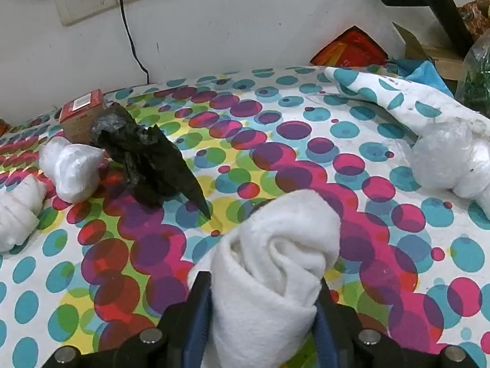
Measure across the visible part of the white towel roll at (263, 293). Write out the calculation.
Actual size ≈ 4.4 cm
Opposite edges: (213, 247), (307, 333)
Size in the image = √((307 - 213)² + (333 - 247)²) = 127 px
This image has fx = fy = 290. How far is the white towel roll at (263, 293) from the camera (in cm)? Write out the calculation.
Distance = focal length × actual size / size in the image = 290 × 4.4 / 127 = 10.0 cm
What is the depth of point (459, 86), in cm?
24.4
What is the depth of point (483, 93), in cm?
21.7
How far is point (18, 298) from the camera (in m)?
0.145
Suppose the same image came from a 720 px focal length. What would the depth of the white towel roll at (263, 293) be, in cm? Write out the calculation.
Distance = focal length × actual size / size in the image = 720 × 4.4 / 127 = 24.9 cm
